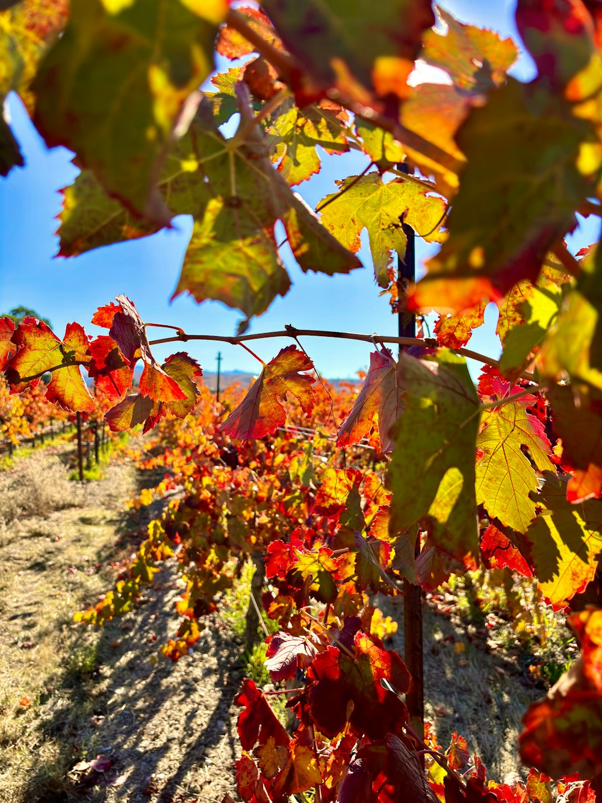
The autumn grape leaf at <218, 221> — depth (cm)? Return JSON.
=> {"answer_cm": 28.0}
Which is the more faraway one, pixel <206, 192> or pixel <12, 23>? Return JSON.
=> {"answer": "pixel <206, 192>"}
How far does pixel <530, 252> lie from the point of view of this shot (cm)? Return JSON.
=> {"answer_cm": 21.3}
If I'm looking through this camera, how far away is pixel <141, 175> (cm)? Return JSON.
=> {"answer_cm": 20.6}
